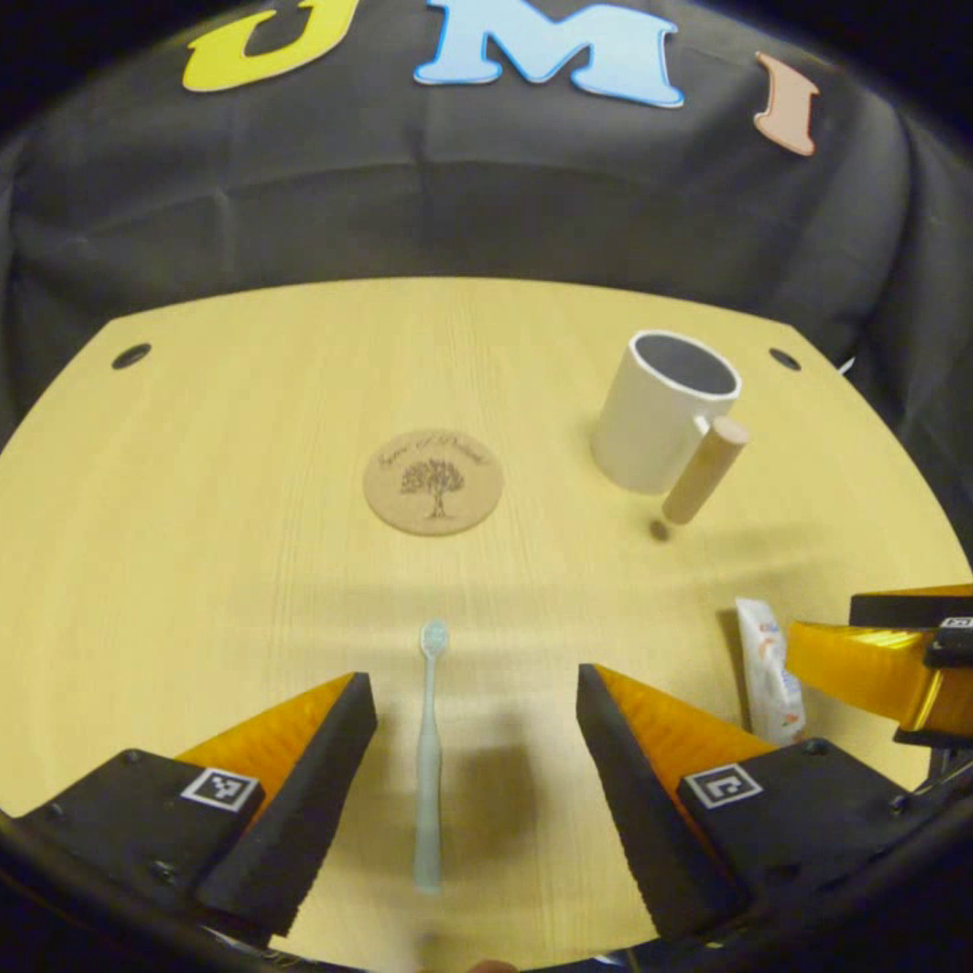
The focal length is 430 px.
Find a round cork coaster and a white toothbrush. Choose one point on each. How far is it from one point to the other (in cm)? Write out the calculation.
Round cork coaster: pixel (431, 475), depth ≈ 28.3 cm
White toothbrush: pixel (431, 639), depth ≈ 21.7 cm
Difference across the image ≈ 10.3 cm
Depth difference = 28.3 − 21.7 = 6.6 cm
Distance = √(difference across the image² + depth difference²) = √(10.3² + 6.6²) = 12.2 cm
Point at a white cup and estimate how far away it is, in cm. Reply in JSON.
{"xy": [666, 441], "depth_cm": 25.0}
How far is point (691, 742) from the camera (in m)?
0.09
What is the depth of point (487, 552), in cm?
25.3
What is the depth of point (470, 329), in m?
0.41
